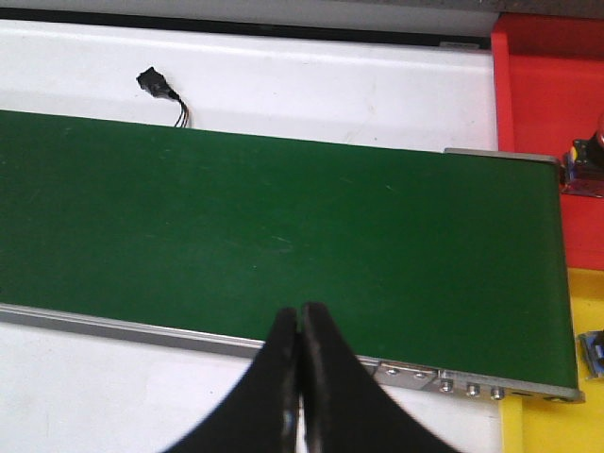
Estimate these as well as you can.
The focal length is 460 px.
For someone being photographed and looking back at this camera, is the yellow tray at (535, 427) on their right or left?

left

Which half, top or bottom, does the yellow tray at (535, 427) occupy after the frame is given a three-quarter turn anticlockwise?

bottom

Is the left half of the image free of the part of the red plastic tray at (548, 57)?

yes

If the red plastic tray at (548, 57) were pushed a little toward the right edge of the frame, would it get farther from the centre?

yes

